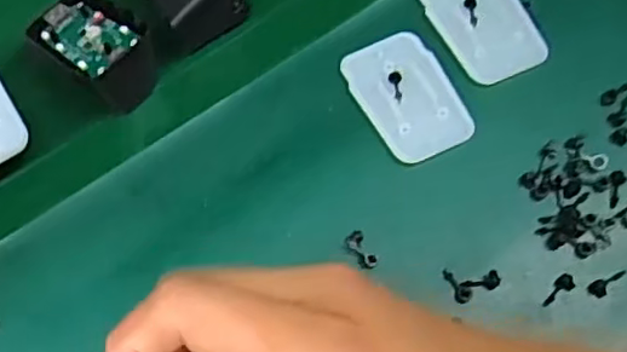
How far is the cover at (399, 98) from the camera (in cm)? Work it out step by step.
Opposite edges: (374, 42), (443, 152)
Physical span ≈ 6.5 cm
Span in pixels = sqrt((443 - 374)^2 + (152 - 42)^2) = 130 px
Focal length ≈ 720 px
Distance from the camera = focal length * physical span / span in pixels = 720 * 6.5 / 130 = 36.0 cm
